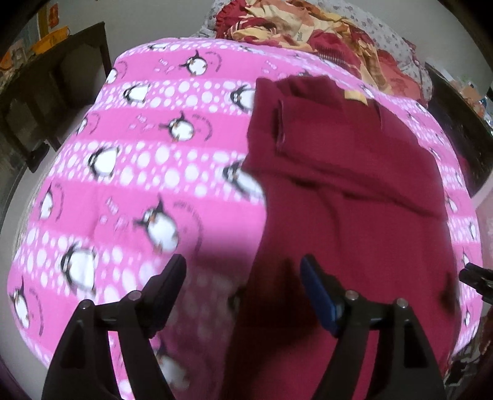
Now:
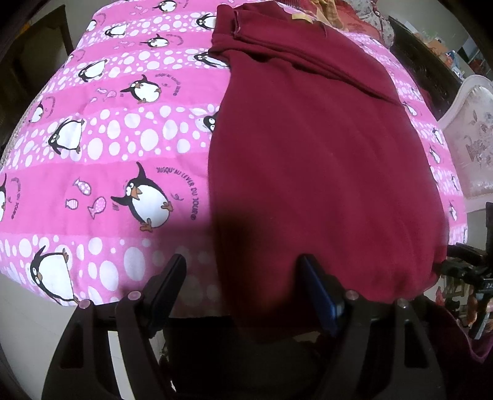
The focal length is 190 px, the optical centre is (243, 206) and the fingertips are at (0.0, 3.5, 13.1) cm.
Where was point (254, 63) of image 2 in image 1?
[297, 193]
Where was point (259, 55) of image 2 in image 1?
[304, 181]
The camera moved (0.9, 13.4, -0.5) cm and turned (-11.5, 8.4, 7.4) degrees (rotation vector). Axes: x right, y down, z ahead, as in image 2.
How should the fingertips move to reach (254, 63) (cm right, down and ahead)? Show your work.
Same point in image 1: (297, 193)
Lens distortion: too large to triangulate
Depth ~ 19.2 cm
Right of the camera ~ 1.5 cm
Down from the camera ~ -18.3 cm
From the fingertips = (right, down, depth) - fingertips = (1.5, -18.3, 19.2) - (0.0, 3.5, 13.1) = (1.5, -21.8, 6.1) cm
Is that point where the fingertips would close? no
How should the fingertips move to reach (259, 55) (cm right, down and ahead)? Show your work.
Same point in image 1: (304, 181)
Lens distortion: too large to triangulate
Depth ~ 19.7 cm
Right of the camera ~ 2.1 cm
Down from the camera ~ -20.5 cm
From the fingertips = (right, down, depth) - fingertips = (2.1, -20.5, 19.7) - (0.0, 3.5, 13.1) = (2.1, -24.0, 6.6) cm
Is that point where the fingertips would close? no
